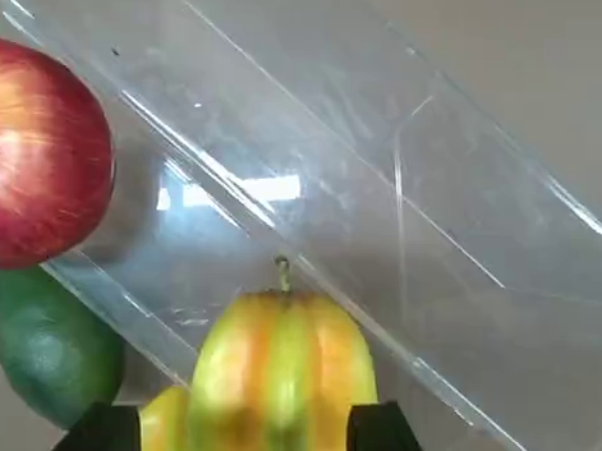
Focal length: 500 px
depth of the green fruit at (55, 345): 22.4 cm.
the spot at (537, 32) distance from lens: 31.7 cm.
estimated depth of the yellow star fruit at (279, 420): 16.2 cm.
